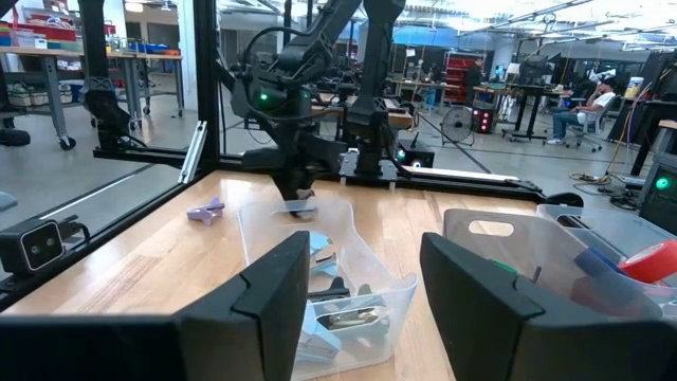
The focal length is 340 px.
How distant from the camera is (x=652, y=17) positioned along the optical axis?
417.4cm

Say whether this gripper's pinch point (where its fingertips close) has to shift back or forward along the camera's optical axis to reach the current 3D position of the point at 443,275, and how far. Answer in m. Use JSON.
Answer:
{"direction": "back", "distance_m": 0.021}

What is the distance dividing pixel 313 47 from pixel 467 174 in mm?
506

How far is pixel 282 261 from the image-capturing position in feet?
0.271

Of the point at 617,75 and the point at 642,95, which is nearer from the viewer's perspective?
the point at 642,95

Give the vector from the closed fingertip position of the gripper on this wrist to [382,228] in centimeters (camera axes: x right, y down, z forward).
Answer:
(6.4, 4.2, 45.3)

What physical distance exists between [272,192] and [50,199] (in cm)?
250.9

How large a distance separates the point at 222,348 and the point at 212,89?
30.52 inches

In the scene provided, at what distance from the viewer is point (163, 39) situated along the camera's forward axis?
4281 millimetres

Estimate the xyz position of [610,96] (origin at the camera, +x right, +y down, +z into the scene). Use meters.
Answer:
(3.235, -1.111, 4.012)

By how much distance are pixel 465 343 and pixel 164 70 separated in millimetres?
5240

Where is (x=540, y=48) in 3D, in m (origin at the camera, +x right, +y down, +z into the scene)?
(2.699, -1.896, 4.519)

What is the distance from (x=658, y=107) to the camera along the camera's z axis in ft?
10.813

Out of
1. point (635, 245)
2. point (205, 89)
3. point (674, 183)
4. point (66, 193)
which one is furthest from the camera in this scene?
point (674, 183)

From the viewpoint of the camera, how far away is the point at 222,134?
813mm

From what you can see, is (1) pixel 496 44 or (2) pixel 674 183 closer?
(2) pixel 674 183

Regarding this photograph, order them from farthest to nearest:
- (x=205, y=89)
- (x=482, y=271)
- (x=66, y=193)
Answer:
1. (x=66, y=193)
2. (x=205, y=89)
3. (x=482, y=271)

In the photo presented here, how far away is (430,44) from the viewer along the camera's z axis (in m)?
4.589

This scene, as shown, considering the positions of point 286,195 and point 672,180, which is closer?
point 286,195

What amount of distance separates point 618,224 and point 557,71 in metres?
5.054

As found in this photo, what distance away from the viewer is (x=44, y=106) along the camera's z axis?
3452 millimetres

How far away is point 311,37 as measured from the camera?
531 mm

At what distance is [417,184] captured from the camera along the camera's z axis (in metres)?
0.760

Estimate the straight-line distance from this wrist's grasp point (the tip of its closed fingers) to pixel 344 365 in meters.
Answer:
0.229

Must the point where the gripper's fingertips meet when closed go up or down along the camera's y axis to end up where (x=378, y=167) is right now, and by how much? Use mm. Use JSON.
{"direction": "up", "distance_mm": 70}

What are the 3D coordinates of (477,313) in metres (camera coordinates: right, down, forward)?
(0.030, 0.026, 0.072)

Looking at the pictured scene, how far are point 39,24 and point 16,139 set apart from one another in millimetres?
1315
